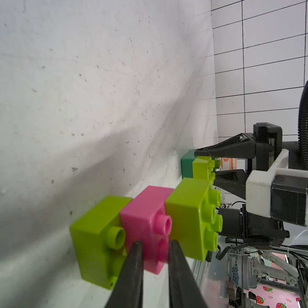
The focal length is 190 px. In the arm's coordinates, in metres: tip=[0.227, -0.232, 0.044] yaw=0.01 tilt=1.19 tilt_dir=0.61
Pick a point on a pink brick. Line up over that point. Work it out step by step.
Pink brick: at (145, 220)
Spot straight below the gripper: (147, 248)
Offset right in the picture ~ -0.008 m
Offset up in the picture ~ 0.015 m
Picture right, in the arm's axes = (cos(yaw), sin(yaw)) = (cos(0.01), sin(0.01)) = (1.000, 0.010)
Picture up, in the arm's axes = (-sin(yaw), cos(yaw)) = (-0.010, 1.000)
Move = offset right * picture right + offset up * picture up = -0.008 * (1.000, 0.010) + 0.015 * (-0.010, 1.000) = (-0.008, 0.015) m
New position = tip + move = (0.227, -0.232) + (-0.008, 0.015) = (0.219, -0.217) m
Length of the move = sqrt((-0.008)**2 + 0.015**2) = 0.017 m
Lined up before moving (within 0.02 m)? 0.017 < 0.02, so yes
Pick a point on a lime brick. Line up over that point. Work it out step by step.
Lime brick: at (191, 217)
Spot straight below the gripper: (147, 248)
Offset right in the picture ~ 0.009 m
Offset up in the picture ~ 0.015 m
Picture right, in the arm's axes = (cos(yaw), sin(yaw)) = (cos(0.01), sin(0.01)) = (1.000, 0.010)
Picture up, in the arm's axes = (-sin(yaw), cos(yaw)) = (-0.010, 1.000)
Move = offset right * picture right + offset up * picture up = 0.009 * (1.000, 0.010) + 0.015 * (-0.010, 1.000) = (0.009, 0.015) m
New position = tip + move = (0.227, -0.232) + (0.009, 0.015) = (0.236, -0.217) m
Length of the move = sqrt(0.009**2 + 0.015**2) = 0.017 m
Lined up before moving (within 0.02 m)? 0.017 < 0.02, so yes
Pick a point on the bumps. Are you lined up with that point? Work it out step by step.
Bumps: at (213, 215)
Spot straight below the gripper: (147, 248)
Offset right in the picture ~ 0.022 m
Offset up in the picture ~ 0.014 m
Picture right, in the arm's axes = (cos(yaw), sin(yaw)) = (cos(0.01), sin(0.01)) = (1.000, 0.010)
Picture up, in the arm's axes = (-sin(yaw), cos(yaw)) = (-0.010, 1.000)
Move = offset right * picture right + offset up * picture up = 0.022 * (1.000, 0.010) + 0.014 * (-0.010, 1.000) = (0.022, 0.014) m
New position = tip + move = (0.227, -0.232) + (0.022, 0.014) = (0.249, -0.218) m
Length of the move = sqrt(0.022**2 + 0.014**2) = 0.026 m
Lined up (within 0.02 m)? 0.026 >= 0.02, so no
